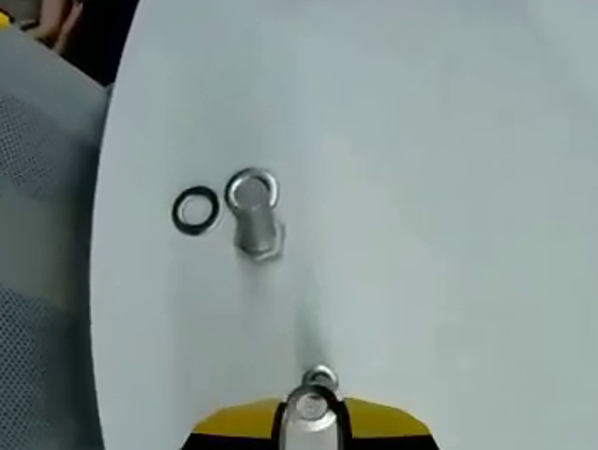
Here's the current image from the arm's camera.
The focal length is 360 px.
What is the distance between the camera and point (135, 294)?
21.7 cm
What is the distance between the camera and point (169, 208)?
24.0 cm
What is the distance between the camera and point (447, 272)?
22.1 cm
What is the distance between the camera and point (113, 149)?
26.1 cm
